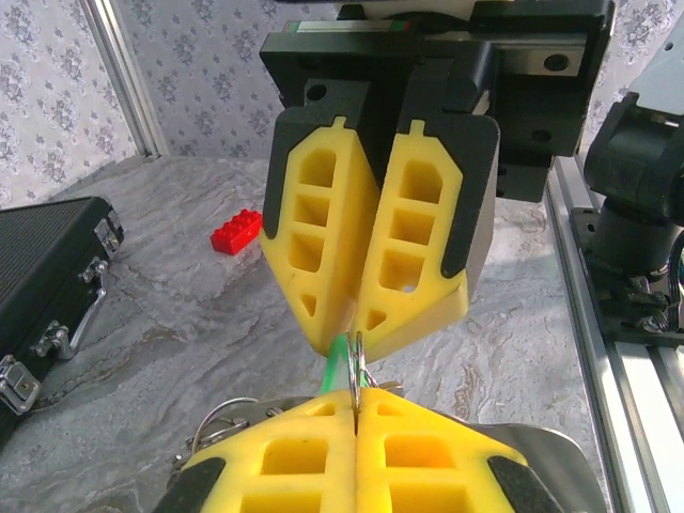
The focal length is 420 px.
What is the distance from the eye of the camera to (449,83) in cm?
10.5

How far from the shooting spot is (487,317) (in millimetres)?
364

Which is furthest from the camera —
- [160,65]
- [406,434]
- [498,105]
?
[160,65]

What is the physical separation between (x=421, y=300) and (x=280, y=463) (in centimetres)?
5.1

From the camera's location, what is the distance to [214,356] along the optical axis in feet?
1.165

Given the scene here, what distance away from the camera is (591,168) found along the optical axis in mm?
342

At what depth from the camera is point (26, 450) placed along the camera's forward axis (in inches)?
11.72

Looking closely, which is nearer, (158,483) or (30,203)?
(158,483)

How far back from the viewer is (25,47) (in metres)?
0.612

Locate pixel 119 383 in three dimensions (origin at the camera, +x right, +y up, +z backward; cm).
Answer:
(-18.6, -10.3, -34.0)

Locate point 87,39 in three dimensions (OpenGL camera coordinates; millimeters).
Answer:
(-444, 373, -708)

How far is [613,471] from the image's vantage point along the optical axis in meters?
0.252

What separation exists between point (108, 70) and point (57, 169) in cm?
21.4

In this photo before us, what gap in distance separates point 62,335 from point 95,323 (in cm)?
5.8

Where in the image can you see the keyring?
(358, 367)

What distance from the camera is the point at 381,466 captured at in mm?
62

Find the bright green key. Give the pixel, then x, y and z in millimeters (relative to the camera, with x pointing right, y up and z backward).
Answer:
(337, 367), at (-3, -29, -109)

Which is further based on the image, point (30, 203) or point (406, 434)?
point (30, 203)

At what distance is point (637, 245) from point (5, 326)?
0.509m
